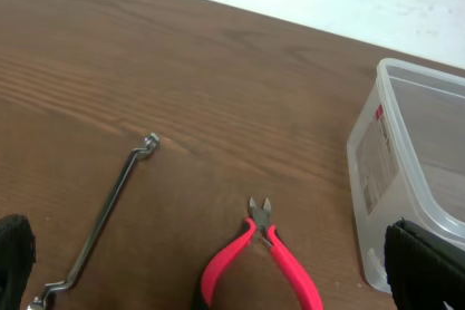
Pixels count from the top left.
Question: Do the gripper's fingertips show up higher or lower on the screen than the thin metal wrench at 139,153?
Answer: In the photo, the gripper's fingertips appear lower than the thin metal wrench at 139,153.

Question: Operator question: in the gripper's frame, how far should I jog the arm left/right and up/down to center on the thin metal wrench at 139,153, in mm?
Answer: It's 61 mm to the left and 100 mm down in the gripper's frame.

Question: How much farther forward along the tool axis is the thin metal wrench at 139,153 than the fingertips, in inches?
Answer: Approximately 7.7 in.

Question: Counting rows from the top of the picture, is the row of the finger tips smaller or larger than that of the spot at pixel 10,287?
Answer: The row number is smaller for the finger tips.

